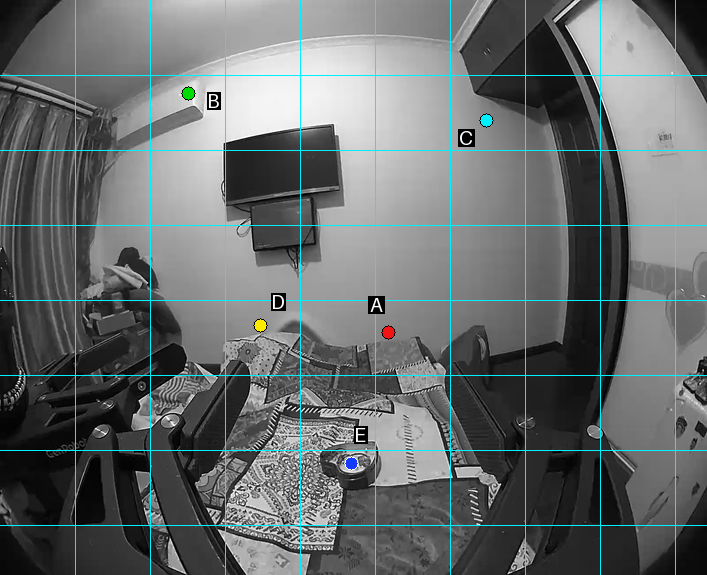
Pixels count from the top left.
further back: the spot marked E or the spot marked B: The spot marked B.
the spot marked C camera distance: 149 centimeters.
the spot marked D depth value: 173 centimeters.
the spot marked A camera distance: 174 centimeters.
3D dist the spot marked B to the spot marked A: 222 centimeters.
